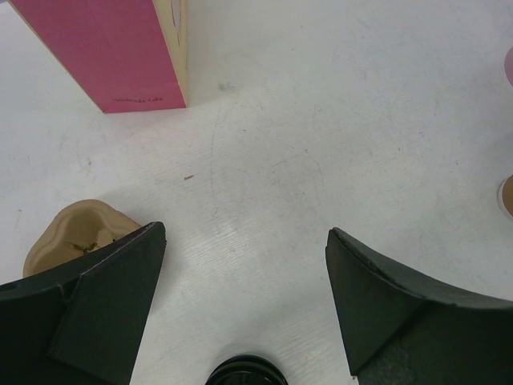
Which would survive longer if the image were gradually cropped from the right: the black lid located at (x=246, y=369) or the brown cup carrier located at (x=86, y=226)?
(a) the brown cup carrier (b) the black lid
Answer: (a) the brown cup carrier
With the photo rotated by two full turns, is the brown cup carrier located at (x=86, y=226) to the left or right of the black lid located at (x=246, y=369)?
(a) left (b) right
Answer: (a) left
